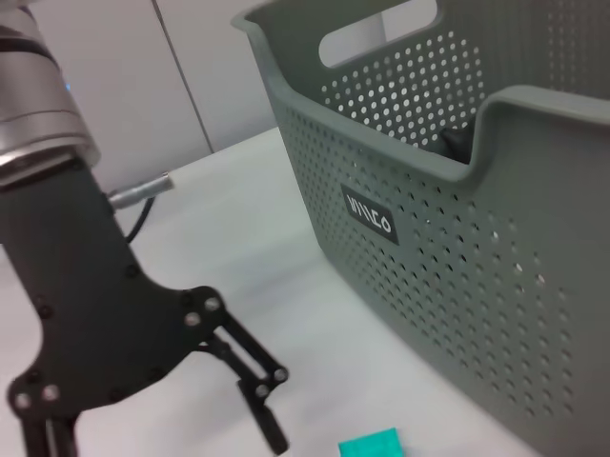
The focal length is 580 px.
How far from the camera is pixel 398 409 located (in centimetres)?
32.6

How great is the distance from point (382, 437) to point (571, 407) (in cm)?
10.3

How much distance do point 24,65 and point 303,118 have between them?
0.15 meters

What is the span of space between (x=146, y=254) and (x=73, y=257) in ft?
1.10

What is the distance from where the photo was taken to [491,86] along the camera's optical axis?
1.689ft

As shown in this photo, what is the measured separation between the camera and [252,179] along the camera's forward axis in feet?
2.07

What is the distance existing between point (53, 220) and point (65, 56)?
1.613ft

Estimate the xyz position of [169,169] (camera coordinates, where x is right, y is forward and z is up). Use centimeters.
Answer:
(-18.1, 74.1, 8.0)

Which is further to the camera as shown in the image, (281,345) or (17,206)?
(281,345)

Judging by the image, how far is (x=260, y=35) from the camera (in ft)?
1.13

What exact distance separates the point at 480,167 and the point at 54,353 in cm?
17.4

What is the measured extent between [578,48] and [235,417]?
38.4 cm

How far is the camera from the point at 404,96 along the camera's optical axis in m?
0.49

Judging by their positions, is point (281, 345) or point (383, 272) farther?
point (281, 345)

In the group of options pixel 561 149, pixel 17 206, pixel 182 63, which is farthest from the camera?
pixel 182 63

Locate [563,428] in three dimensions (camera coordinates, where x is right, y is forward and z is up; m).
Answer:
(0.105, 0.243, -0.082)

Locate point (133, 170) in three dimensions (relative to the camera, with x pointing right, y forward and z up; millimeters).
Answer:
(-221, 726, 77)

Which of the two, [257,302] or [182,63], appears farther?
[182,63]

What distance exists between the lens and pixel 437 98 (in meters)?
0.50

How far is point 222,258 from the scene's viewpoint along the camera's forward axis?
1.679ft

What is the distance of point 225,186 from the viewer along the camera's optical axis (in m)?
0.64

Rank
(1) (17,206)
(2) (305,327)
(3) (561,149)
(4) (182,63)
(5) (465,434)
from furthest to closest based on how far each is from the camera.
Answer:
1. (4) (182,63)
2. (2) (305,327)
3. (5) (465,434)
4. (1) (17,206)
5. (3) (561,149)

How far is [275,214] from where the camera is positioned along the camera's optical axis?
550 mm
